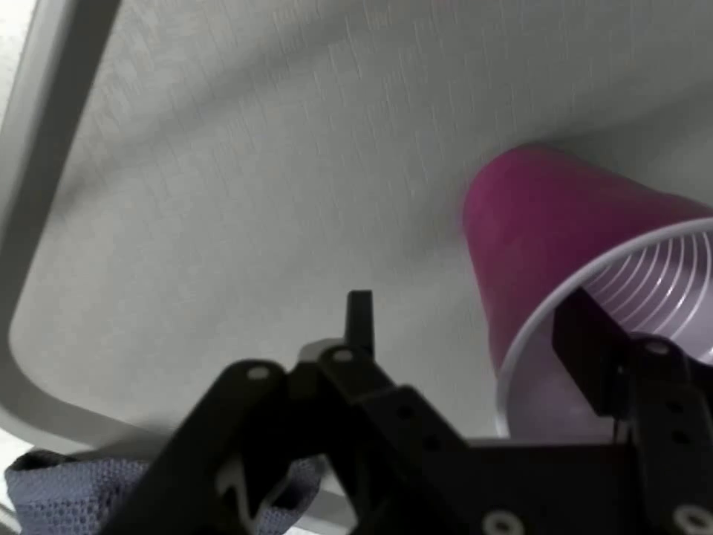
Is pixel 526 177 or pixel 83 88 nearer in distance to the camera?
pixel 526 177

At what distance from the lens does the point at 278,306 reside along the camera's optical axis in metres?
0.265

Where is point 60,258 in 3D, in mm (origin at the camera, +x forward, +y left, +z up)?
(250, 134, 4)

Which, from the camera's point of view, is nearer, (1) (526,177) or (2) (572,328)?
(2) (572,328)

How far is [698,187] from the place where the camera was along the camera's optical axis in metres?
0.241

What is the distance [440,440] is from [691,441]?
4.1cm

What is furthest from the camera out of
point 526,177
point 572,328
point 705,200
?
point 705,200

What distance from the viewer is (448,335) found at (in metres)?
0.276

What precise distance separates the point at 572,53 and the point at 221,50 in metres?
0.136

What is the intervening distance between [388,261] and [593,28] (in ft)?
0.414

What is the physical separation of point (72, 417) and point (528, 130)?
10.45 inches

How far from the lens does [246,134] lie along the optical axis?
0.225m

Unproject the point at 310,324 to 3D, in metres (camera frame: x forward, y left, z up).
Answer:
(0.271, 0.023, -0.028)

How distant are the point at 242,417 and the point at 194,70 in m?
0.157

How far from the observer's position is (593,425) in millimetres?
167

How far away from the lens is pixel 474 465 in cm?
8.1

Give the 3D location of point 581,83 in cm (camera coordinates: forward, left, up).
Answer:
(21.8, -9.1, 7.4)

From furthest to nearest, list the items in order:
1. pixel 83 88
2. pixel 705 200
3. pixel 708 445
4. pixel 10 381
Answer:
pixel 10 381 > pixel 705 200 > pixel 83 88 > pixel 708 445

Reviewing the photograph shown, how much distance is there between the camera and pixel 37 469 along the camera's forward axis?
0.273 meters

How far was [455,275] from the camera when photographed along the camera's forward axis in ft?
0.851

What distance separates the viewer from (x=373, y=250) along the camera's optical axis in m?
0.252

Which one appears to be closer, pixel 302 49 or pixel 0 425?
pixel 302 49

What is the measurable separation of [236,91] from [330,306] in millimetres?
107
